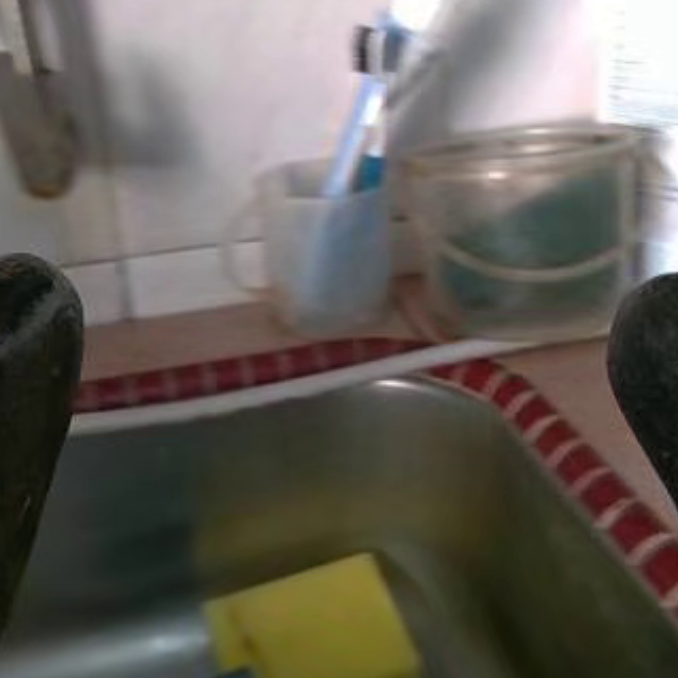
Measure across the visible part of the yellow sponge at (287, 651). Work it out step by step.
Actual span ~ 8.8 cm
Opposite edges: (226, 671), (398, 617)
Span in pixels = sqrt((398 - 226)**2 + (671 - 617)**2) = 180 px
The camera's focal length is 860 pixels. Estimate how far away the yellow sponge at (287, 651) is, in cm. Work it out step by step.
Depth = focal length * actual span / span in pixels = 860 * 8.8 / 180 = 42.0 cm
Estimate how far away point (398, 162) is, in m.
0.42
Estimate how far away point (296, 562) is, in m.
0.45
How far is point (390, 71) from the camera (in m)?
0.38
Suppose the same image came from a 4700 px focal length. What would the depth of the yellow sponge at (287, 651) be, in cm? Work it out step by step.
Depth = focal length * actual span / span in pixels = 4700 * 8.8 / 180 = 229.8 cm
